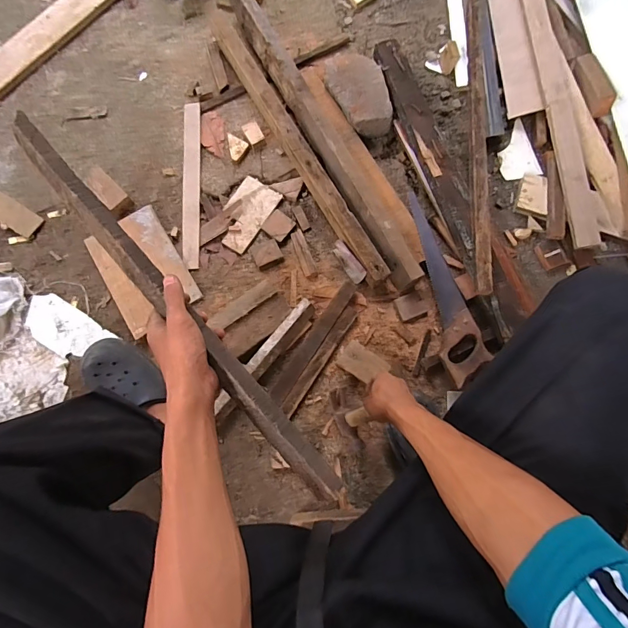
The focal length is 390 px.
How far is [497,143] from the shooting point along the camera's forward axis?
0.920 metres

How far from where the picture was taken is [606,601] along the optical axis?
0.239 meters

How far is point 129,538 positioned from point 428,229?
76.1 cm

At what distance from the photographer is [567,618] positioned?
0.247 meters

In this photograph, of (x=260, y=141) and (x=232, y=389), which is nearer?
(x=232, y=389)

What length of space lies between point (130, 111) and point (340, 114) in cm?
53.6

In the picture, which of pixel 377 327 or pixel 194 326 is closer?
pixel 194 326

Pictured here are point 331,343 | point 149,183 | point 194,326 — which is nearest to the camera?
point 194,326

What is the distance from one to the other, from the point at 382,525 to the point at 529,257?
72.1 centimetres

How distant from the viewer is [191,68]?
100.1 centimetres

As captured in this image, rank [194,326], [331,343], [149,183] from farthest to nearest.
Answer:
[149,183] → [331,343] → [194,326]

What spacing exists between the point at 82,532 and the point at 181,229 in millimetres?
701

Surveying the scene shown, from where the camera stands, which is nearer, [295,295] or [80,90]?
[295,295]

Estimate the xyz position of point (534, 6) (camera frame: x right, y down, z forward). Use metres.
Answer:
(0.527, -0.738, 0.931)

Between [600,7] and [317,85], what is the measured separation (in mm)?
688

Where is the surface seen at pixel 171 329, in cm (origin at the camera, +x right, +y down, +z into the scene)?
(-14.6, 1.6, 39.6)

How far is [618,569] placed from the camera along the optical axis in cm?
25.1

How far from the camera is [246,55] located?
93.1 cm

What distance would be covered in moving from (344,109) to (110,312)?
712 millimetres

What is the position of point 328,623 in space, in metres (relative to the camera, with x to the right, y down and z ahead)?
(0.012, 0.265, 0.331)

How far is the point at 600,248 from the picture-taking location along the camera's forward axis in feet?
2.934

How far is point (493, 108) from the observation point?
0.916m

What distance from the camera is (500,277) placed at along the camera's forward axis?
30.88 inches
